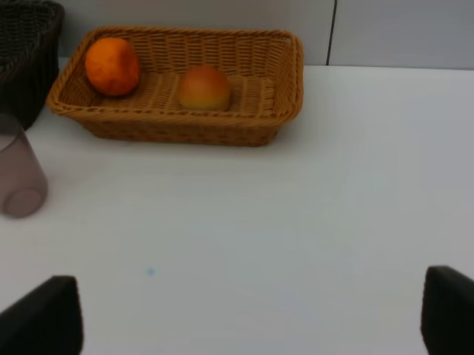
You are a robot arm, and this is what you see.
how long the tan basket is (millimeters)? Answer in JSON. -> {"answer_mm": 295}
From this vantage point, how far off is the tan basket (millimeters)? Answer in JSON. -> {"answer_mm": 514}
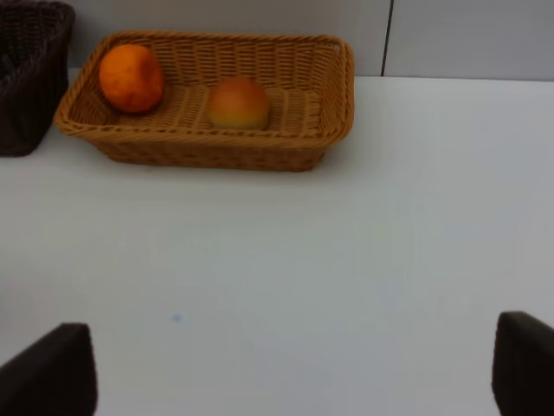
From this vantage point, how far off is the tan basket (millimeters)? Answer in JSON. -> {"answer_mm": 593}
